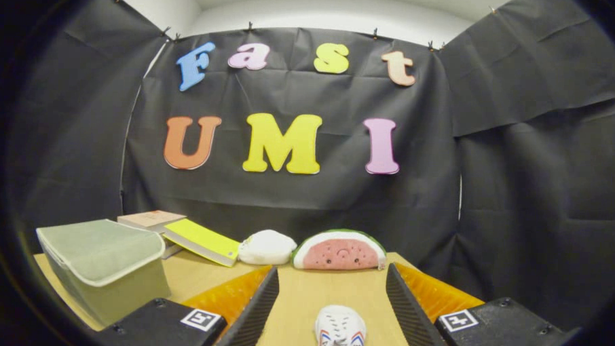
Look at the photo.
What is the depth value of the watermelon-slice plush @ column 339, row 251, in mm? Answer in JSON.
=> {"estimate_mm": 609}
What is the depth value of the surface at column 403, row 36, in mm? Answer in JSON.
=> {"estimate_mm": 1069}
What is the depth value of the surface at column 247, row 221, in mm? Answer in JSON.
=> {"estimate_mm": 932}
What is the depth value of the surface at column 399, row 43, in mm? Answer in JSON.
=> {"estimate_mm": 1056}
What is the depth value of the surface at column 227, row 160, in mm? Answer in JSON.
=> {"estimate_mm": 977}
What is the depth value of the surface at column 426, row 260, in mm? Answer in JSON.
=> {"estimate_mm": 897}
